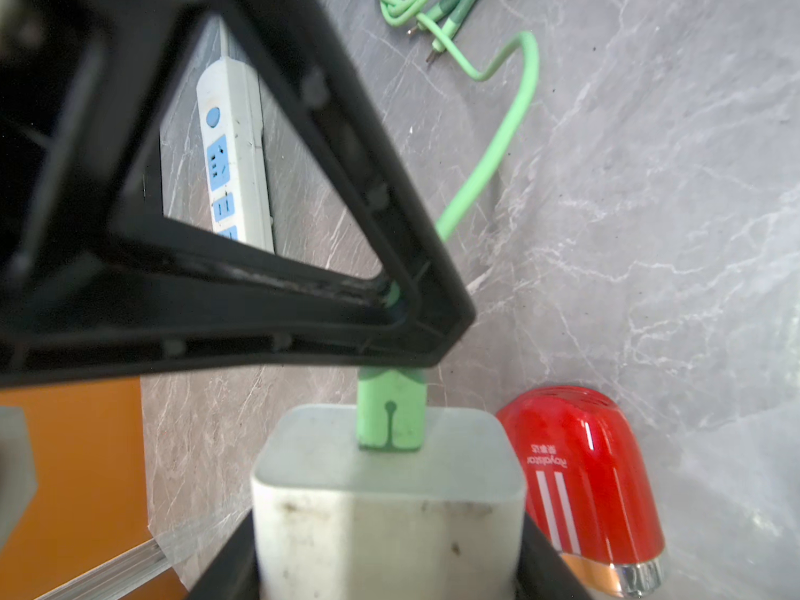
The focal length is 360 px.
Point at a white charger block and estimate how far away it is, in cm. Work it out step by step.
Location: (390, 533)
Opposite edges: (254, 518), (523, 518)
Apparent size = 523 − 254 = 269 px
Real size ≈ 5.2 cm
Distance from the camera = focal length × real size / apparent size = 360 × 5.2 / 269 = 7.0 cm
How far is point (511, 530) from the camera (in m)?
0.067
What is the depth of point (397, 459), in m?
0.075
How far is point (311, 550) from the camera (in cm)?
6.8
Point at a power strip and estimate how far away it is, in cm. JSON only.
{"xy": [226, 88], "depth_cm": 26.9}
